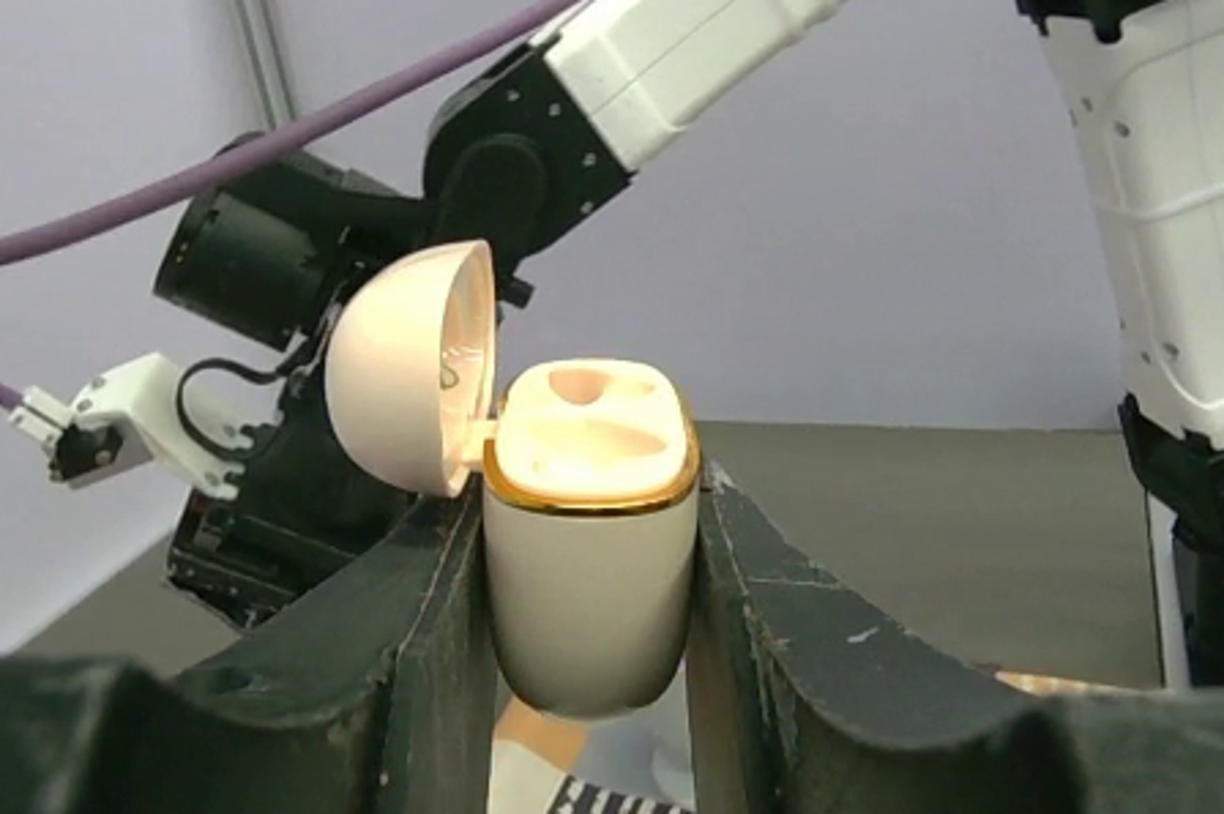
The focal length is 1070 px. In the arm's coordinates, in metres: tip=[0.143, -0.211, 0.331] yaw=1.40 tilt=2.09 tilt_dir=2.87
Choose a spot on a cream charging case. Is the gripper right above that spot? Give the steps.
Cream charging case: at (586, 462)
Spot straight below the gripper: below the image
Error right in the image: about 0.003 m
Error up in the image: about -0.027 m (measured parallel to the ground, though from here the point appears above the landing spot)
Image right, in the arm's axes = (cos(yaw), sin(yaw)) = (cos(1.40), sin(1.40)) = (0.170, 0.985)
Image up, in the arm's axes = (-sin(yaw), cos(yaw)) = (-0.985, 0.170)
Move = error right * image right + error up * image up = 0.003 * (0.170, 0.985) + (-0.027) * (-0.985, 0.170) = (0.027, -0.002) m
Target = tip + move = (0.143, -0.211) + (0.027, -0.002) = (0.170, -0.213) m
Length of the move = sqrt(0.027^2 + (-0.002)^2) = 0.027 m
Lined up (within 0.02 m)? 0.027 >= 0.02, so no
